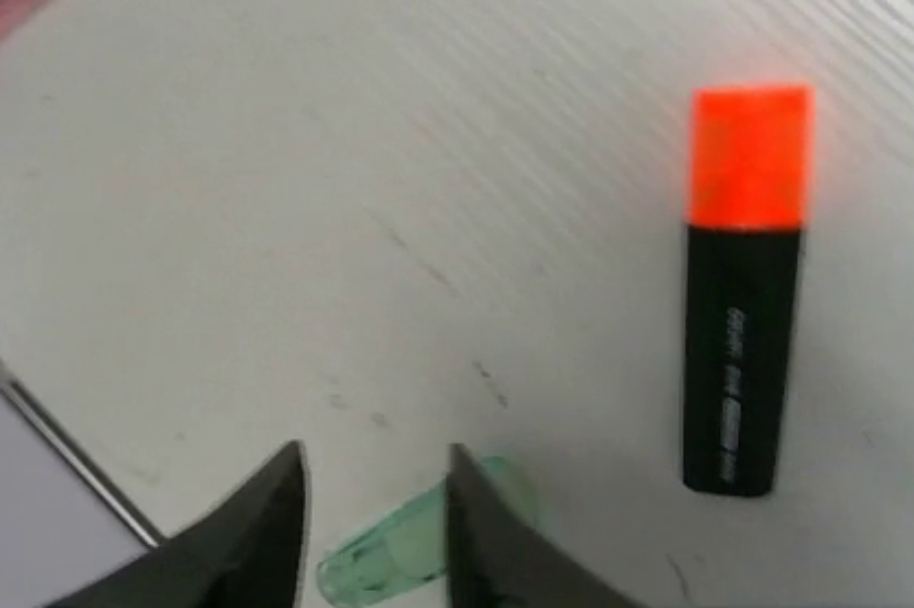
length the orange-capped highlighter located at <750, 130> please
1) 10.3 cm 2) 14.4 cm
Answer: 1
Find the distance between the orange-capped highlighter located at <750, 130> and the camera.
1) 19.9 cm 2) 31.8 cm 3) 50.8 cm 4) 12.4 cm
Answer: 1
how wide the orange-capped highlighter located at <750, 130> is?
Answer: 2.5 cm
